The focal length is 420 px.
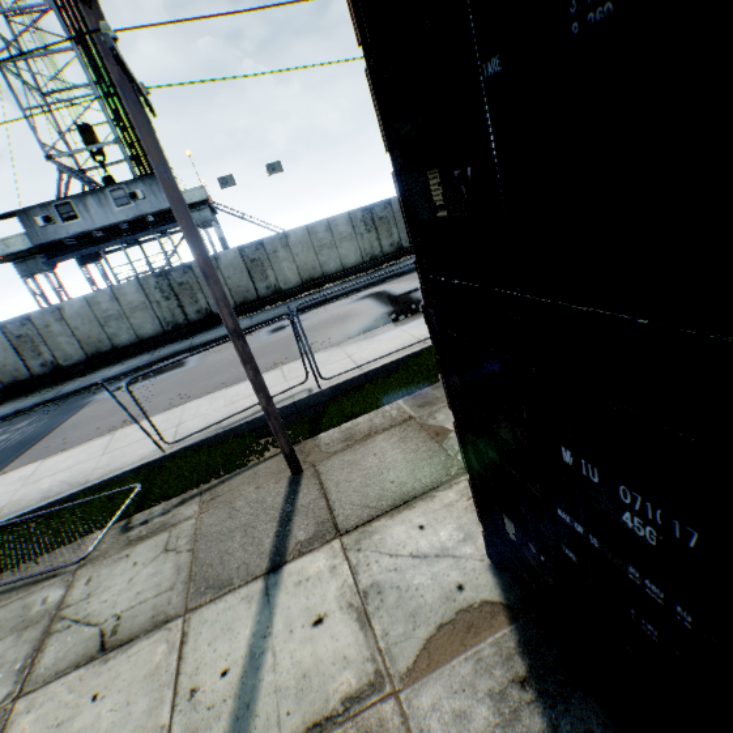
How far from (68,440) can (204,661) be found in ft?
37.2

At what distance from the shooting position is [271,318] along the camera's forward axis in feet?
65.5

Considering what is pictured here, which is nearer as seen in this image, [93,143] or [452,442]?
[452,442]

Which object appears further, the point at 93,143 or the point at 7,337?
the point at 93,143

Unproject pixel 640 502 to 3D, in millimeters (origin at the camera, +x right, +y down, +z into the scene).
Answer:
(1325, 655, 1980)

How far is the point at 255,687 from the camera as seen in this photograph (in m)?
4.22

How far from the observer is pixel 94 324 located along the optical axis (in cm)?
2063

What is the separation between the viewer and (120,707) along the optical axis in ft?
14.8

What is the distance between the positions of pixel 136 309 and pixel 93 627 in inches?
718

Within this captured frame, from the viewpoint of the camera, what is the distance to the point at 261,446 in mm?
8853

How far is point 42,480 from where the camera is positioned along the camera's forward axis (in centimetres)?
1054

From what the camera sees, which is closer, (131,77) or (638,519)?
(638,519)

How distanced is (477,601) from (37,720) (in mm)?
4817

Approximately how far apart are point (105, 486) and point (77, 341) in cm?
1425

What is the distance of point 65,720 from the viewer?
15.0 ft

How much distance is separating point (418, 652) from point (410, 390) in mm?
5547

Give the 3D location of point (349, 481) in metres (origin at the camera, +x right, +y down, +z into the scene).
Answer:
(-0.26, 1.82, 6.71)

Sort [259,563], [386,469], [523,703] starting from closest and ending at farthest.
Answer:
[523,703]
[259,563]
[386,469]

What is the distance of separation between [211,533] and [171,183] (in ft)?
16.7

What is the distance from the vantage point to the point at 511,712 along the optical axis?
3.35 metres

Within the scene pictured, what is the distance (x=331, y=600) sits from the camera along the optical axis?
15.9 feet

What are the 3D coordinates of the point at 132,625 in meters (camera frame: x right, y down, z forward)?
(-2.92, 3.23, 5.45)

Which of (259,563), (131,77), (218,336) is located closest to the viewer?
(131,77)
